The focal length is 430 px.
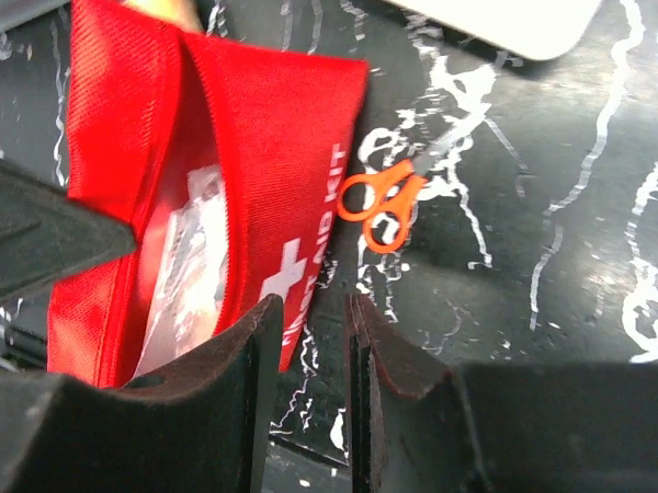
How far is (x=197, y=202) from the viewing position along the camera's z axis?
0.182 m

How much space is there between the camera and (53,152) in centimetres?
31.7

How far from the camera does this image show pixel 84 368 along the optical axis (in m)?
0.178

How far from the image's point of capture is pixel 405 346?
0.093 meters

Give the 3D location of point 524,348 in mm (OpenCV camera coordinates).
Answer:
(101, 53, 220)

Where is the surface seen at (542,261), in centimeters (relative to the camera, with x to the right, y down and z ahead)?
(10.4, 0.7, 20.7)

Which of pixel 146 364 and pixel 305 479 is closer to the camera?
pixel 146 364

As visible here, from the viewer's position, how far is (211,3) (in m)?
0.241

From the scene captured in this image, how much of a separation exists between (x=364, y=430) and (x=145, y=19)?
0.124 meters

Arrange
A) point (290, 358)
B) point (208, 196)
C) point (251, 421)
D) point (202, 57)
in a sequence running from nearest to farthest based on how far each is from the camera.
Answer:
point (251, 421) < point (202, 57) < point (208, 196) < point (290, 358)

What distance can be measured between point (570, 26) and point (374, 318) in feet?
0.420

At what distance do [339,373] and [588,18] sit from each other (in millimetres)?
215

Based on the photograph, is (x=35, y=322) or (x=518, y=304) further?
(x=35, y=322)

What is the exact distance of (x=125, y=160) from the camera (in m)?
0.149

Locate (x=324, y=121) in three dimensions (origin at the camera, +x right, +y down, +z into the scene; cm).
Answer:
(-0.2, -5.3, 18.2)

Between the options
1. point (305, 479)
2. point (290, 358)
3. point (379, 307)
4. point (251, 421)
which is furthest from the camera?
point (305, 479)

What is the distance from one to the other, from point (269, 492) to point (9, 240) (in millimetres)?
263

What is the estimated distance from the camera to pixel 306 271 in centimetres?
21.7

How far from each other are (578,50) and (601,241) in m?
0.085

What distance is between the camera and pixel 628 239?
0.191 meters

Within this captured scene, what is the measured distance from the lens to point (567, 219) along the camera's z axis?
19.8cm

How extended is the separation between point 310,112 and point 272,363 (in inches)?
3.98

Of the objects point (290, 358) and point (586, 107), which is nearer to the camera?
point (586, 107)
